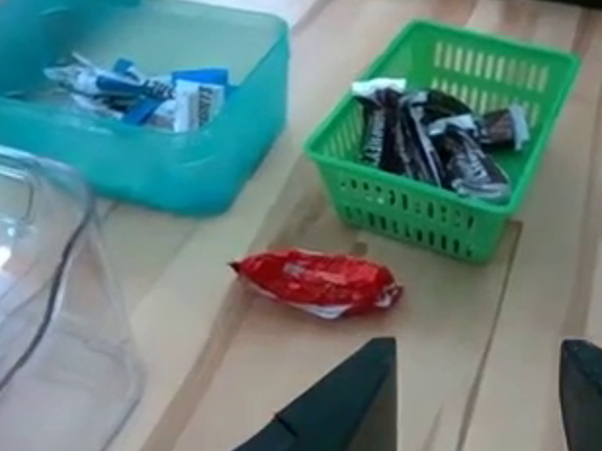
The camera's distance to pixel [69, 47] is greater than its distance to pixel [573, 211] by 12 centimeters.
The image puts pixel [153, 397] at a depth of 30 centimeters.
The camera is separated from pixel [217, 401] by 29 centimeters.
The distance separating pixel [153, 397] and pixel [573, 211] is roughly 25 centimeters.
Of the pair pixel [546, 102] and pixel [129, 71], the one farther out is pixel [129, 71].
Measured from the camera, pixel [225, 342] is 32 centimeters away.
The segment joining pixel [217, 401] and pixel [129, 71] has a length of 26 centimeters.
